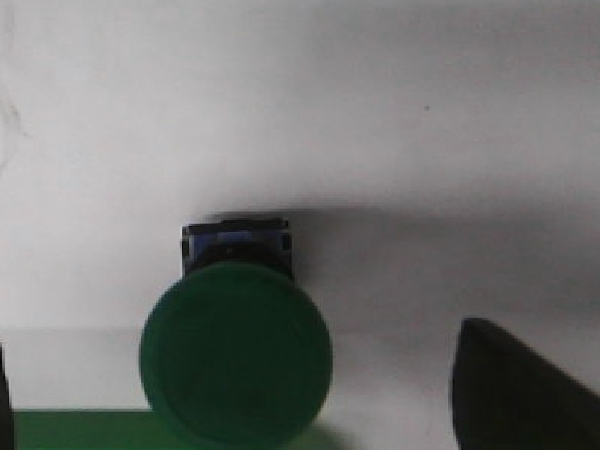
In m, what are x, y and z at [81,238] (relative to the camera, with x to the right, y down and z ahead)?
(-0.066, 0.004, 0.222)

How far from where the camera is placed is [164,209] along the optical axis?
222mm

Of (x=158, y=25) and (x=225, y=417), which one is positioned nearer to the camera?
(x=225, y=417)

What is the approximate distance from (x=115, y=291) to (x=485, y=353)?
0.470 ft

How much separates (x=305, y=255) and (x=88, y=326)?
0.069 m

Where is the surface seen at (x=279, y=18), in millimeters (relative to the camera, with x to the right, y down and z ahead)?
(-6, -60, 217)

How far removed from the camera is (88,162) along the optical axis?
8.64 inches

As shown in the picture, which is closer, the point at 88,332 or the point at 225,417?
the point at 225,417

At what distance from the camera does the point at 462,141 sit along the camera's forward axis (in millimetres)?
225

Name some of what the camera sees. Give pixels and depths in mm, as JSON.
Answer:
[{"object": "green cap", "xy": [237, 355], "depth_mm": 149}]

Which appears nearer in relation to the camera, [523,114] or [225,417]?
[225,417]

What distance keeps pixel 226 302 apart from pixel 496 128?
0.114 meters

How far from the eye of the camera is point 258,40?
0.217 meters

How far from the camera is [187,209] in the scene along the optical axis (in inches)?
8.75

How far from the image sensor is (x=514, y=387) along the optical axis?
0.321 ft

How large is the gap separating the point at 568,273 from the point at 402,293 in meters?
0.049

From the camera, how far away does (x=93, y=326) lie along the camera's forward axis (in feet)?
0.736

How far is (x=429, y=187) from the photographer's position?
0.743 feet
